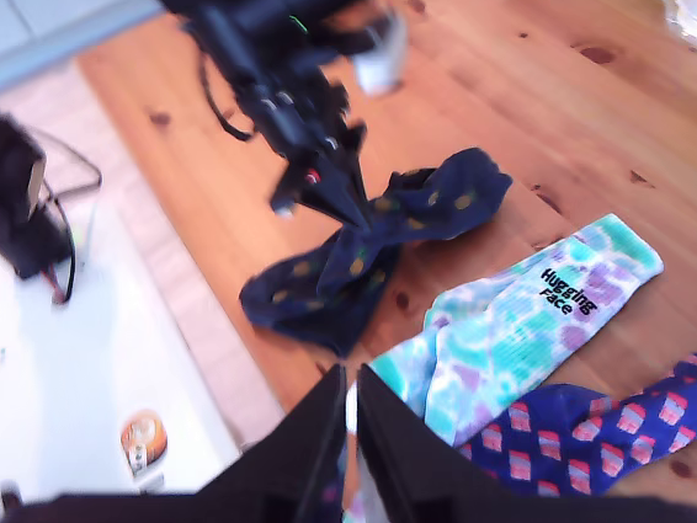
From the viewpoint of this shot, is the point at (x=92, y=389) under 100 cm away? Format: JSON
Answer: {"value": true}
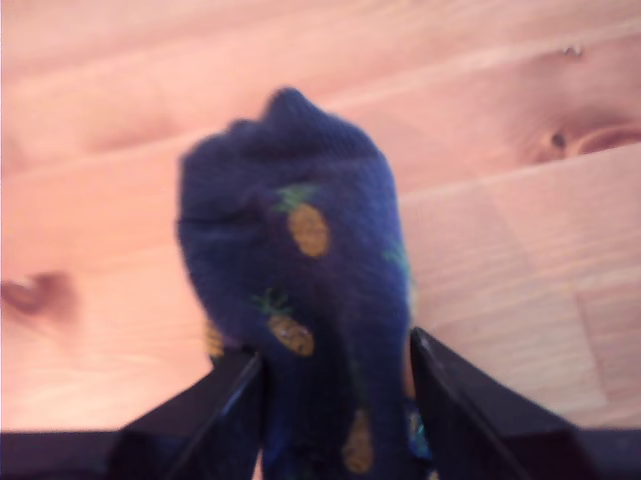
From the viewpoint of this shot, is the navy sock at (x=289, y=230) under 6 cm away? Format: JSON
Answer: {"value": false}
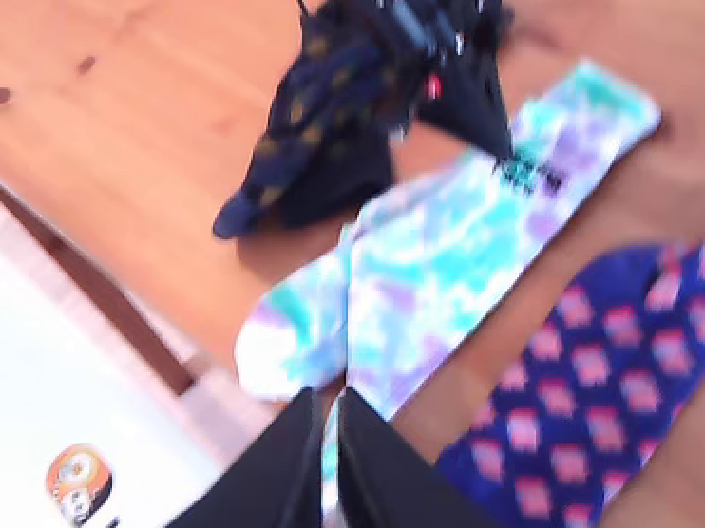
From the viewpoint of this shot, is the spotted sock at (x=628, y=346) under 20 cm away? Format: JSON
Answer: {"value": false}
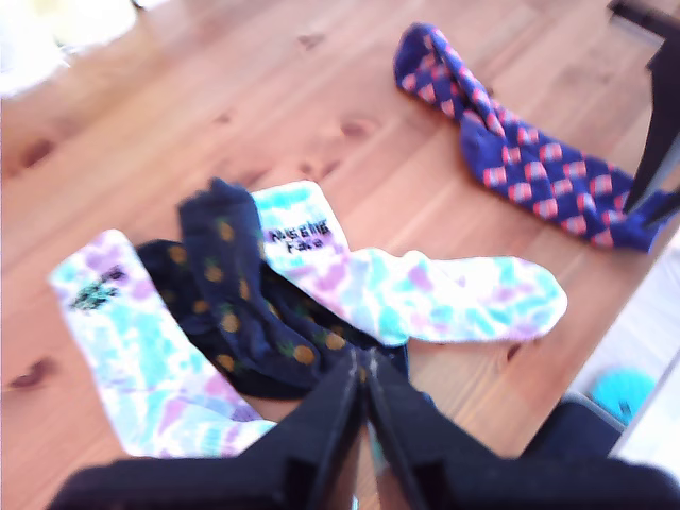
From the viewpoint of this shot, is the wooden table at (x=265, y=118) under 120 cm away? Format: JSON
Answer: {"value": true}
